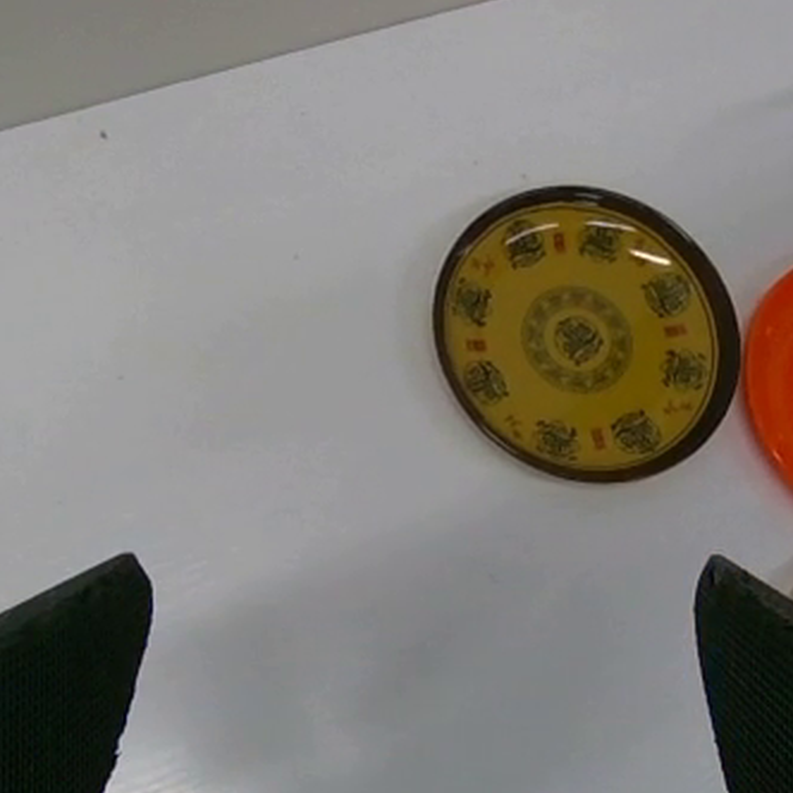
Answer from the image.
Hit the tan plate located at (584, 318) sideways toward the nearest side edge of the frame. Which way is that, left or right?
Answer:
right
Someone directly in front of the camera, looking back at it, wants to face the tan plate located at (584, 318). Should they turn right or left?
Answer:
left
